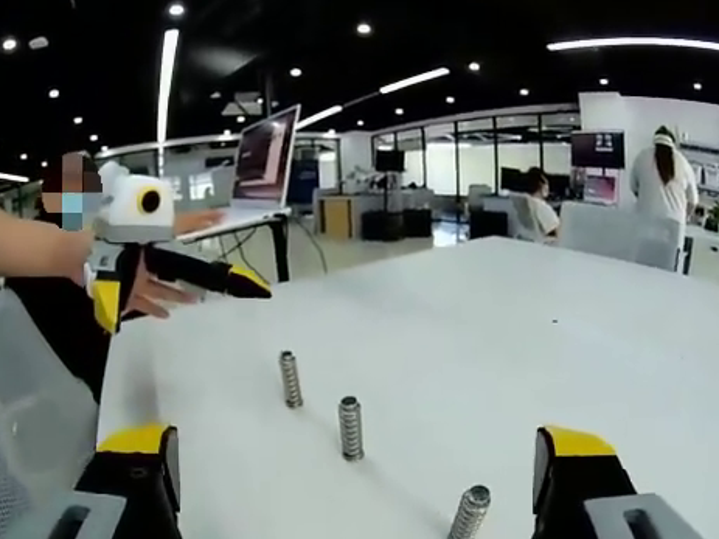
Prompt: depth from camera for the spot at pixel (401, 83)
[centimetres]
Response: ~460.2 cm

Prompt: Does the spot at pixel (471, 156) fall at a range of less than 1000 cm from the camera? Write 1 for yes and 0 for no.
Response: 1

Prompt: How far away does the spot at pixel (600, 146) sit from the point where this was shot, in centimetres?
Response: ~275.9 cm

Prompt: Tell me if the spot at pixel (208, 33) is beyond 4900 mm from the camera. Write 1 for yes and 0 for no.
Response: 0

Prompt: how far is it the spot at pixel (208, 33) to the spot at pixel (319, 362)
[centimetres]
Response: ~396.2 cm

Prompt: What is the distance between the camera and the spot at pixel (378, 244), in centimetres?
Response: ~511.0 cm

